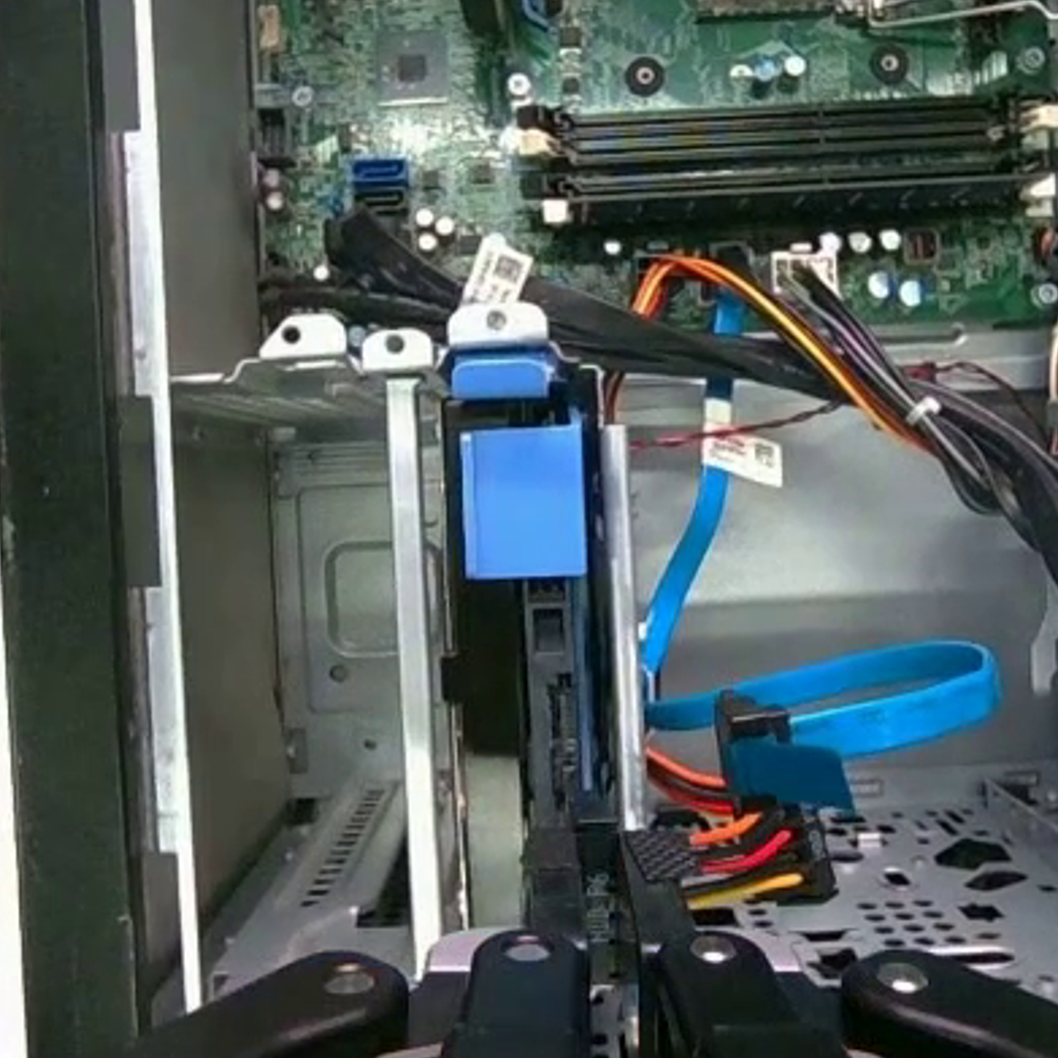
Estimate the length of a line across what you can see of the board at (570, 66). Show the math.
Actual size ~ 24.4 cm
Edge pixels: (255, 66), (1051, 66)
Size in the image = 1051 - 255 = 796 px
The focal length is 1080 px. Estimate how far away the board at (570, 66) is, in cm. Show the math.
Depth = focal length * actual size / size in the image = 1080 * 24.4 / 796 = 33.1 cm
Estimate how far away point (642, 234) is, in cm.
32.6
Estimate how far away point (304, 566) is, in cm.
34.2
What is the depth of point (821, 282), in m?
0.292
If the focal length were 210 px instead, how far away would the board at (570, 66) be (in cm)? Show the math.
Depth = focal length * actual size / size in the image = 210 * 24.4 / 796 = 6.4 cm
